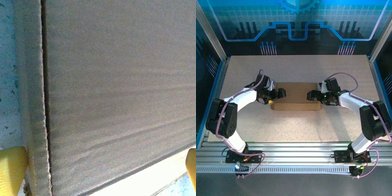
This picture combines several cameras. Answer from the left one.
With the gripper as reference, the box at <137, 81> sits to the right.
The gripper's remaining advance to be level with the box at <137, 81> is 7.6 centimetres.
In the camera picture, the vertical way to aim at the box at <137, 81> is up.
